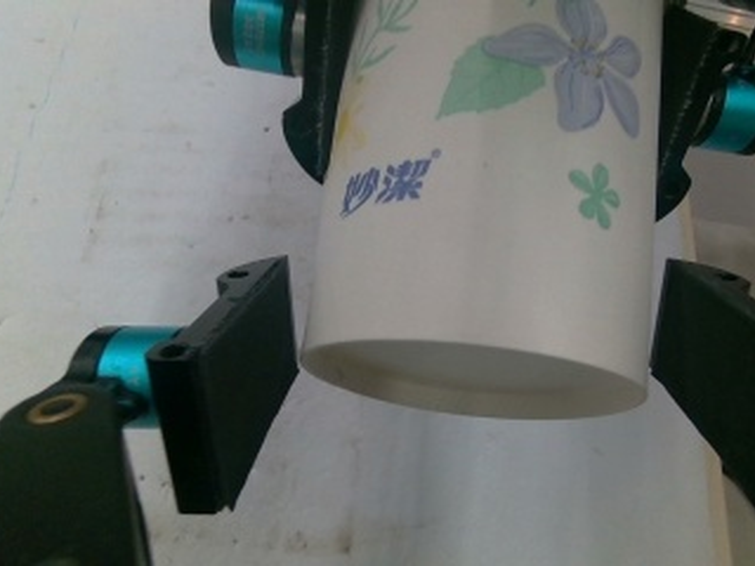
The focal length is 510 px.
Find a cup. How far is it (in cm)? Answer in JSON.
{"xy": [484, 237], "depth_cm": 6.5}
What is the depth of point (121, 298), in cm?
20.6
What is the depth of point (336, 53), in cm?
9.1
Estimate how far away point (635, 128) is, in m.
0.076
